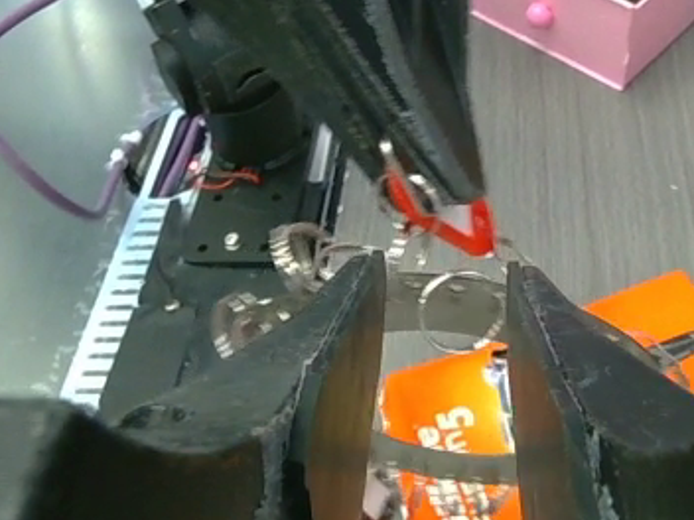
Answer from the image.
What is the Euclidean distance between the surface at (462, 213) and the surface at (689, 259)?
Approximately 29.5 cm.
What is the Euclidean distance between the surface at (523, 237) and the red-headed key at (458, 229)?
Approximately 29.2 cm.
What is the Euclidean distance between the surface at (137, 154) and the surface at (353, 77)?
Approximately 43.9 cm.
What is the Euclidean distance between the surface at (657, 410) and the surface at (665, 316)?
Approximately 34.6 cm.
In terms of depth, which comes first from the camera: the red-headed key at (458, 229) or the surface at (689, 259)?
Looks like the red-headed key at (458, 229).
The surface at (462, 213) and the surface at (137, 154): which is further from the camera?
Probably the surface at (137, 154).
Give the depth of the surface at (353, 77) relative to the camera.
Depth: 15.8 cm.
